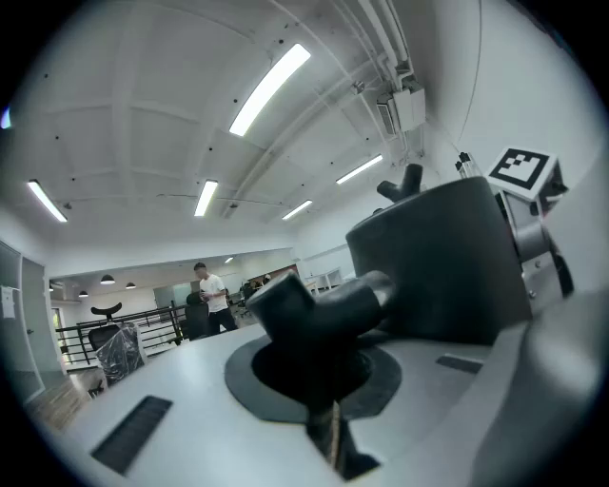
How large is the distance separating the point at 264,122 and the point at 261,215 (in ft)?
11.412

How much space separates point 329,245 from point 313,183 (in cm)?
237.9

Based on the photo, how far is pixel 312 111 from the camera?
201.8 cm

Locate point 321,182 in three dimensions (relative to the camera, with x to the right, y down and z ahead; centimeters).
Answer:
(44.7, -185.5, 411.6)

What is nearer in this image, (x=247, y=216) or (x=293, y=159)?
(x=293, y=159)

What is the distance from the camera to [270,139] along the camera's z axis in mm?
2420

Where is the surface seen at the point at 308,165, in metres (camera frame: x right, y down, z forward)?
(0.063, -2.000, 3.381)

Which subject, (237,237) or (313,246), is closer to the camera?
(237,237)

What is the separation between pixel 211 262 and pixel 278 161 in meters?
5.418

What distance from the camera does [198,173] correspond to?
2.597m

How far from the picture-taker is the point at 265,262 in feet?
21.462

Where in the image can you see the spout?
(318,310)

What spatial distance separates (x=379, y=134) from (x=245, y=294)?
6201 millimetres

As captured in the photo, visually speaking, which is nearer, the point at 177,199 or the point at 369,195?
the point at 177,199

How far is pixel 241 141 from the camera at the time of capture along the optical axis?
2299 mm

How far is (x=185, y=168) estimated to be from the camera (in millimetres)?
2325

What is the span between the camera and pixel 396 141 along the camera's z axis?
2693 millimetres

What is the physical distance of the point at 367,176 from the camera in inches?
160.77
